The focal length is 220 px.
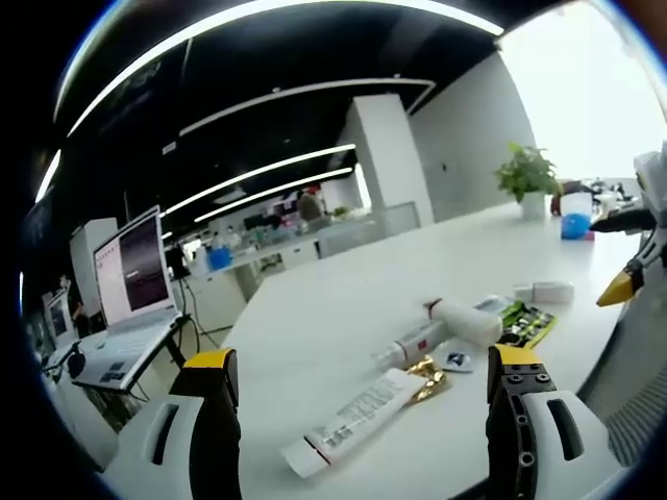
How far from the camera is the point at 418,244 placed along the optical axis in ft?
3.048

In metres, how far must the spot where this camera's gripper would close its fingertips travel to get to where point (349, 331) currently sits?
0.303

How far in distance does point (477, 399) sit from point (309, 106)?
329.9cm

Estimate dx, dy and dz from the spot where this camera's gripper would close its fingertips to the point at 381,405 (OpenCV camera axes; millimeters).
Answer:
(30, 110, 75)

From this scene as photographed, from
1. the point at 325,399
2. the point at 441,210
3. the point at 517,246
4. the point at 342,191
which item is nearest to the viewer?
the point at 325,399

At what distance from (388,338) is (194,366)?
0.325m

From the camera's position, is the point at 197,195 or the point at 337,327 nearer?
the point at 337,327

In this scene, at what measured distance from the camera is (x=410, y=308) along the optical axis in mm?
432

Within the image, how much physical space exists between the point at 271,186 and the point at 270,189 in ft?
0.208

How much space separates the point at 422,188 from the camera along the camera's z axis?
2.872m

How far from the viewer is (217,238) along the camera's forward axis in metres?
4.622

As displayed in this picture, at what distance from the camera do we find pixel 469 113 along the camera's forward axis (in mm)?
2125

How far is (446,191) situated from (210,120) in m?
3.491

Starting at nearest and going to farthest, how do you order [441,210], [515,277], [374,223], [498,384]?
[498,384], [515,277], [374,223], [441,210]

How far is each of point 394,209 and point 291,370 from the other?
1936 mm

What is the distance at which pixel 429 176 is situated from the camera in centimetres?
340.1

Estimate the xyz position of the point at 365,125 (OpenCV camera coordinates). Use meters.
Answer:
(0.110, -1.718, 2.527)

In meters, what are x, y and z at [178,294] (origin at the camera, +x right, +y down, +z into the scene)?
(-2.325, 0.485, 2.166)

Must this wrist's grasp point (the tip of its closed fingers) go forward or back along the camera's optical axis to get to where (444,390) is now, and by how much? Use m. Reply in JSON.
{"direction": "forward", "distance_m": 0.089}

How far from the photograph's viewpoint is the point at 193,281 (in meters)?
2.176

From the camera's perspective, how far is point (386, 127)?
2.581 m

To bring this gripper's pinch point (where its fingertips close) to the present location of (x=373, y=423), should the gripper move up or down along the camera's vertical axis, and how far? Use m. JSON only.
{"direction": "down", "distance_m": 0.121}

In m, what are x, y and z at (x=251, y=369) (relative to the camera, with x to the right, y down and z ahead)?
(-0.199, 0.212, 0.345)

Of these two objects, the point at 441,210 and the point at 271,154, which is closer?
the point at 441,210

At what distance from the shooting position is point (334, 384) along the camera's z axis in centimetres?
27.6

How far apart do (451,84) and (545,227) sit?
2.731 m

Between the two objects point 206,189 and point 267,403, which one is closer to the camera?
point 267,403
